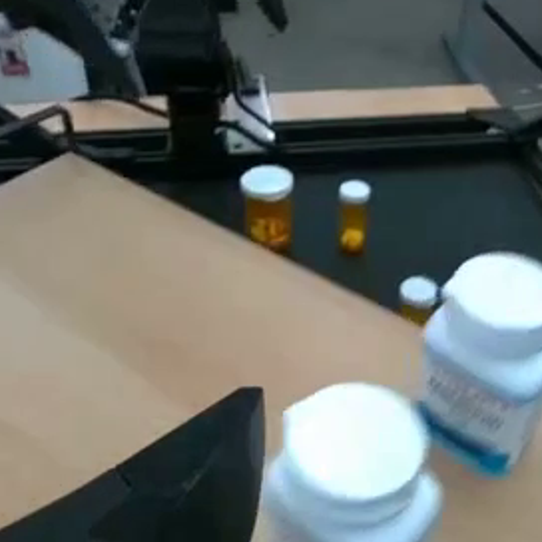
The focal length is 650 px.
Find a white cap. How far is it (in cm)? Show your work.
Pixel: (264, 180)
Opposite edges: (240, 183), (291, 183)
Size in pixels = 291 - 240 = 51 px
Actual size: about 4.5 cm
Depth = focal length * actual size / size in pixels = 650 * 4.5 / 51 = 57.4 cm
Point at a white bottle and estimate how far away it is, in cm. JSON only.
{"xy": [495, 337], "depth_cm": 21.7}
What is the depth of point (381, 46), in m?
3.062
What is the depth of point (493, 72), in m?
2.922
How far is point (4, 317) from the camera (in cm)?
32.1
